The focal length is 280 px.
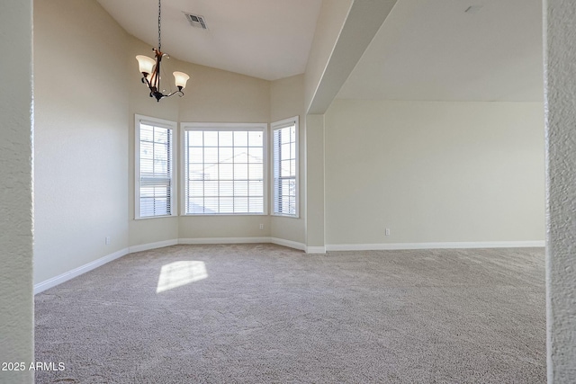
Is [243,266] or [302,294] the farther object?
[243,266]

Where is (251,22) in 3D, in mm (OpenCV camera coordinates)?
(-484, -2248, 3697)

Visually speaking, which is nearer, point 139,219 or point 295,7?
point 295,7

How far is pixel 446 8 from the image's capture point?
2.67m

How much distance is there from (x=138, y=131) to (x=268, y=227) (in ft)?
9.66

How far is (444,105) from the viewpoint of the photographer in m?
5.26

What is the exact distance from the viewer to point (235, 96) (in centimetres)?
552

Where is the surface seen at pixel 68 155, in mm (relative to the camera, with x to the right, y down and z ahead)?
(-2739, -461, 3479)

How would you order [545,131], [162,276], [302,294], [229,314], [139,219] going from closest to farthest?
[545,131] → [229,314] → [302,294] → [162,276] → [139,219]

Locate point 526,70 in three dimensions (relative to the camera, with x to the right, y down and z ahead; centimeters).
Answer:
(339, -173, 397)

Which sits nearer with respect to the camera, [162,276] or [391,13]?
[391,13]

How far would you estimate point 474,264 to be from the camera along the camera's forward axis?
4.13m

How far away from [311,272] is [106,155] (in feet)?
11.5

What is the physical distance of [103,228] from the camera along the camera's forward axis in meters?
4.14

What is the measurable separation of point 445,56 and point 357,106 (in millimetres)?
1758

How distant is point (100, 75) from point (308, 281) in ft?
13.6

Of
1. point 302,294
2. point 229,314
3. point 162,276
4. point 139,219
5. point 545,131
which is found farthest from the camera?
point 139,219

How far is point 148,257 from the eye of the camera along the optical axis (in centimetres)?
445

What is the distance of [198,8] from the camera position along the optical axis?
3.52 metres

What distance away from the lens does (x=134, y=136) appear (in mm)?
4773

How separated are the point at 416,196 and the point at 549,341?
5.15 metres

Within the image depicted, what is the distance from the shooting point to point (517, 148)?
533 cm

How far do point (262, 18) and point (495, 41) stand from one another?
2814 mm
